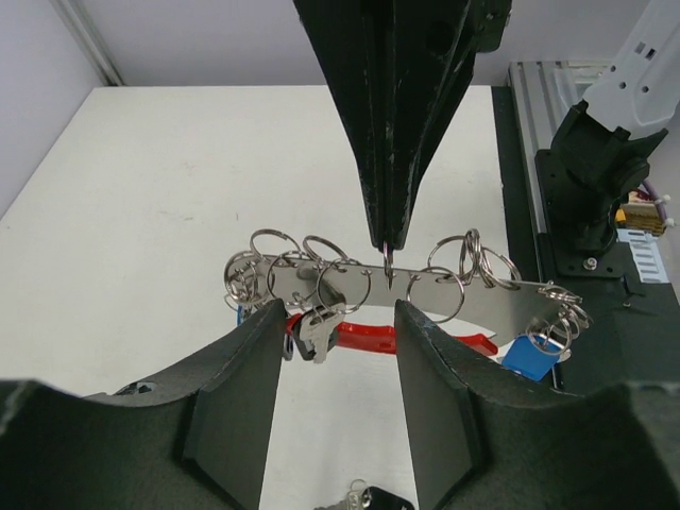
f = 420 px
the blue tag at (525, 358) camera distance = 0.209 metres
left or right the blue tag at (525, 358) = right
